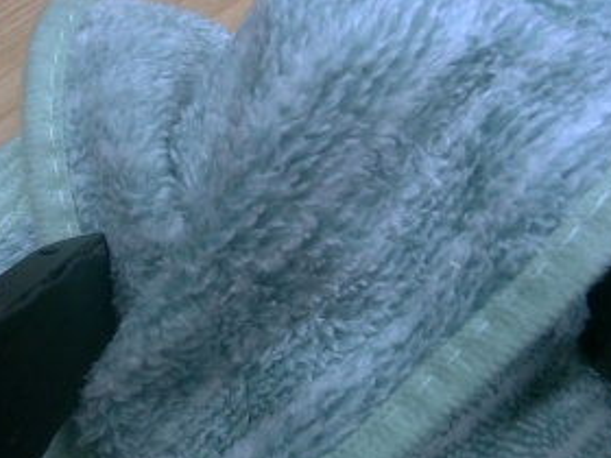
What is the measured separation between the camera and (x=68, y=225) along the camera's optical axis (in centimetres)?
9.3

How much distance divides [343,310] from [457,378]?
2.1 centimetres

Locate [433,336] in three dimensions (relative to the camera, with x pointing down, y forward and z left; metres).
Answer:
(0.017, 0.076, -0.020)

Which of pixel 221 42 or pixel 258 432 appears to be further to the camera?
pixel 221 42

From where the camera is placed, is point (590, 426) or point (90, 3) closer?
point (590, 426)

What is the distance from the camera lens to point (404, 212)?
0.083 m

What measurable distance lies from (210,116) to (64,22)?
4.9 centimetres

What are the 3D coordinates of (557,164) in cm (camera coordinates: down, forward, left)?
(-1.0, 7.7, -4.1)

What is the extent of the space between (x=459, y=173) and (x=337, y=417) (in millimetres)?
45

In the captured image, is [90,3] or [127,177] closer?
[127,177]

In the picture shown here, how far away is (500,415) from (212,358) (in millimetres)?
50

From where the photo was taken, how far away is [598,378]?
83 mm

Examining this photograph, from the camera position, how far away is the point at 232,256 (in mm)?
82

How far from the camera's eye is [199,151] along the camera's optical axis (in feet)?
0.301

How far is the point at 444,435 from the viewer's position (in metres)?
0.078

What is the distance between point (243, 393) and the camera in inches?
3.19

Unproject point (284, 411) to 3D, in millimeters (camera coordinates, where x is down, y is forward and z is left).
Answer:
(30, 78, 3)

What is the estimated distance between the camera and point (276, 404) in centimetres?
7.9

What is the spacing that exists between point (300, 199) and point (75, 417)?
2.10 inches

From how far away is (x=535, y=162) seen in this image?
77mm

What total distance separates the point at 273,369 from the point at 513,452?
43 mm
